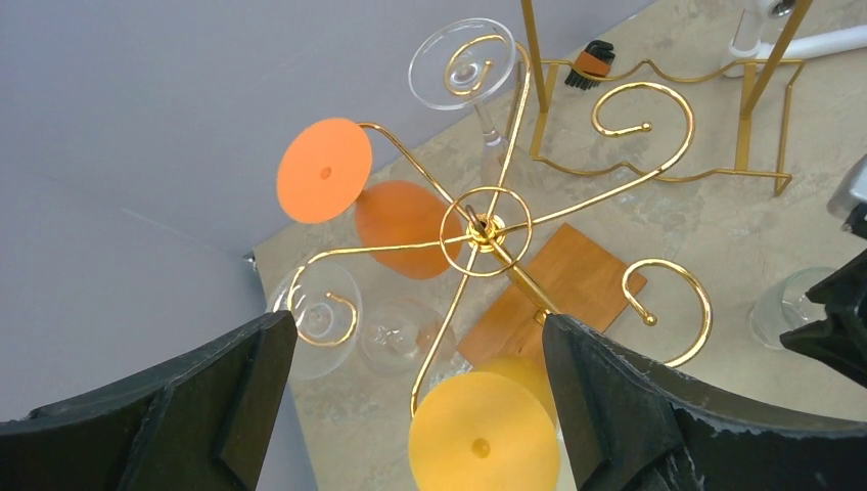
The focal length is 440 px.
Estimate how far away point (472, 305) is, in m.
0.587
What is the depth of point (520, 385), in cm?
22.3
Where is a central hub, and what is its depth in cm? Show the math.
Location: (495, 224)
Endpoints: (485, 214), (485, 252)
Apparent size = 252 - 214 = 38 px
True size ≈ 2.3 cm
Depth = focal length × true size / apparent size = 440 × 2.3 / 38 = 26.6 cm
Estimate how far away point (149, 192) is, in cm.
56.8
